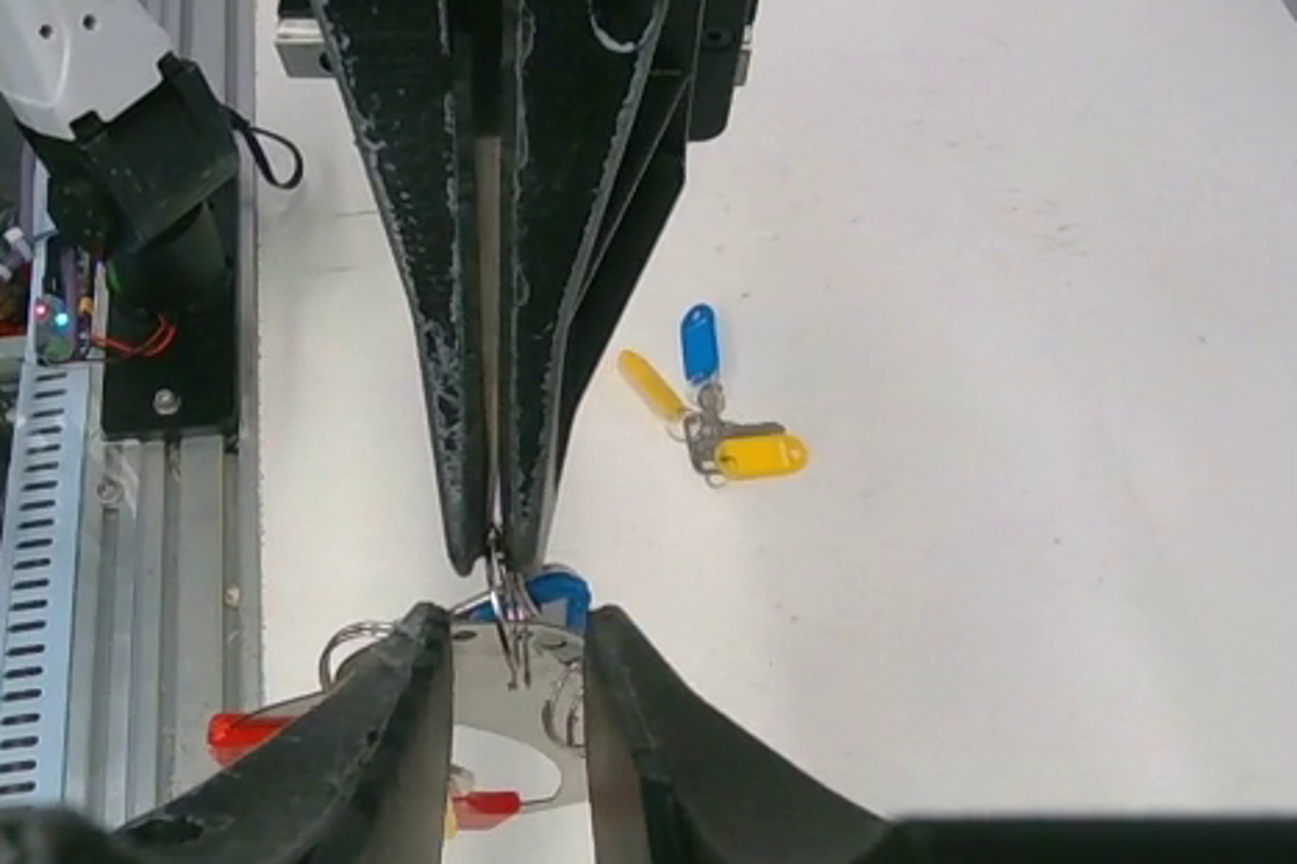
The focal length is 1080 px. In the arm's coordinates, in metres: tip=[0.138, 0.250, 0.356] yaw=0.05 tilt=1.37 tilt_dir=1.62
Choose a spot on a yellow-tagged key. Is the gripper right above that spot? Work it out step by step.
Yellow-tagged key: at (742, 457)
Going straight down, the gripper lands at: (517, 681)
Offset right in the picture ≈ 0.115 m
Offset up in the picture ≈ 0.225 m
Picture right, in the arm's axes = (cos(yaw), sin(yaw)) = (cos(0.05), sin(0.05)) = (0.999, 0.050)
Picture up, in the arm's axes = (-sin(yaw), cos(yaw)) = (-0.050, 0.999)
Move = offset right × picture right + offset up × picture up = 0.115 × (0.999, 0.050) + 0.225 × (-0.050, 0.999) = (0.104, 0.231) m
New position = tip + move = (0.138, 0.250) + (0.104, 0.231) = (0.242, 0.481) m
Distance to move = √(0.104² + 0.231²) = 0.253 m
Lined up (within 0.02 m)? 0.253 ≥ 0.02, so no
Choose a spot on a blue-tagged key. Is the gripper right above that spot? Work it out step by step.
Blue-tagged key: at (701, 351)
Going straight down, the gripper lands at: (517, 681)
Offset right in the picture ≈ 0.097 m
Offset up in the picture ≈ 0.286 m
Picture right, in the arm's axes = (cos(yaw), sin(yaw)) = (cos(0.05), sin(0.05)) = (0.999, 0.050)
Picture up, in the arm's axes = (-sin(yaw), cos(yaw)) = (-0.050, 0.999)
Move = offset right × picture right + offset up × picture up = 0.097 × (0.999, 0.050) + 0.286 × (-0.050, 0.999) = (0.083, 0.291) m
New position = tip + move = (0.138, 0.250) + (0.083, 0.291) = (0.221, 0.541) m
Distance to move = √(0.083² + 0.291²) = 0.303 m
Lined up (within 0.02 m)? 0.303 ≥ 0.02, so no
